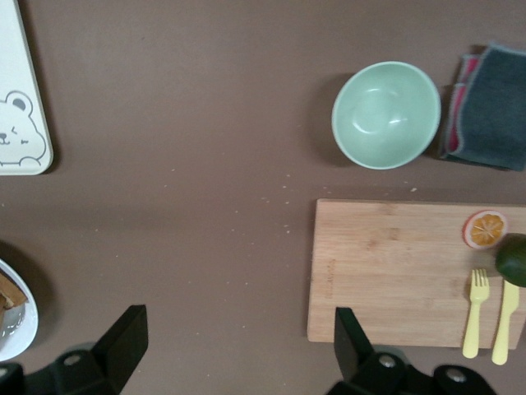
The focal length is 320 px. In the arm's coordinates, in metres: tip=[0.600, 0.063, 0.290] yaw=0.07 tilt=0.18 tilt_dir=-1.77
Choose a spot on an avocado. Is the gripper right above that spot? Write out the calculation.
Avocado: pixel (510, 259)
Spot straight below the gripper: (265, 181)
Error right in the image: about 0.317 m
Error up in the image: about -0.090 m
Image right, in the arm's axes = (cos(yaw), sin(yaw)) = (cos(0.07), sin(0.07)) = (0.998, 0.070)
Image up, in the arm's axes = (-sin(yaw), cos(yaw)) = (-0.070, 0.998)
Move = error right * image right + error up * image up = 0.317 * (0.998, 0.070) + (-0.090) * (-0.070, 0.998) = (0.323, -0.068) m
Target = tip + move = (0.600, 0.063) + (0.323, -0.068) = (0.923, -0.005) m
Length of the move = sqrt(0.323^2 + (-0.068)^2) = 0.330 m
Lined up (within 0.02 m)? 0.330 >= 0.02, so no
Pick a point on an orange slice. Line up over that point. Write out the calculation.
Orange slice: pixel (486, 226)
Spot straight below the gripper: (265, 181)
Error right in the image: about 0.304 m
Error up in the image: about -0.059 m
Image right, in the arm's axes = (cos(yaw), sin(yaw)) = (cos(0.07), sin(0.07)) = (0.998, 0.070)
Image up, in the arm's axes = (-sin(yaw), cos(yaw)) = (-0.070, 0.998)
Move = error right * image right + error up * image up = 0.304 * (0.998, 0.070) + (-0.059) * (-0.070, 0.998) = (0.308, -0.038) m
Target = tip + move = (0.600, 0.063) + (0.308, -0.038) = (0.908, 0.025) m
Length of the move = sqrt(0.308^2 + (-0.038)^2) = 0.310 m
Lined up before moving (within 0.02 m)? 0.310 >= 0.02, so no
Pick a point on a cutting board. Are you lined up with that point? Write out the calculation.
Cutting board: pixel (395, 262)
Spot straight below the gripper: (265, 181)
Error right in the image: about 0.189 m
Error up in the image: about -0.120 m
Image right, in the arm's axes = (cos(yaw), sin(yaw)) = (cos(0.07), sin(0.07)) = (0.998, 0.070)
Image up, in the arm's axes = (-sin(yaw), cos(yaw)) = (-0.070, 0.998)
Move = error right * image right + error up * image up = 0.189 * (0.998, 0.070) + (-0.120) * (-0.070, 0.998) = (0.197, -0.107) m
Target = tip + move = (0.600, 0.063) + (0.197, -0.107) = (0.797, -0.044) m
Length of the move = sqrt(0.197^2 + (-0.107)^2) = 0.224 m
Lined up (within 0.02 m)? 0.224 >= 0.02, so no
